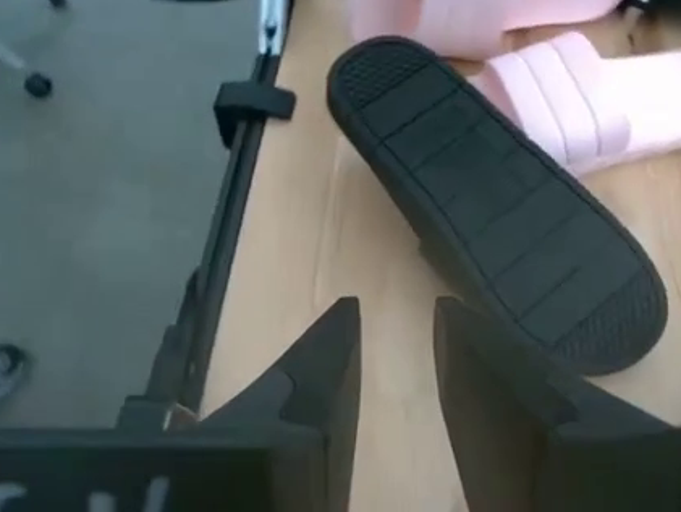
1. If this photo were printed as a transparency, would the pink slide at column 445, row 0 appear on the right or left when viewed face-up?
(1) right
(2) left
1
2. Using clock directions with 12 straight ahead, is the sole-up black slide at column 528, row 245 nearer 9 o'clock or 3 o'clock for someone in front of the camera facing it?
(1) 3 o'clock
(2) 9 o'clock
2
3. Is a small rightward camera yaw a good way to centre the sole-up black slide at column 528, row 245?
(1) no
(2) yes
2
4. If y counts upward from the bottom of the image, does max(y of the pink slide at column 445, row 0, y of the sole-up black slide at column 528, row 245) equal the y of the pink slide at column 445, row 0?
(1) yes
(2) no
1
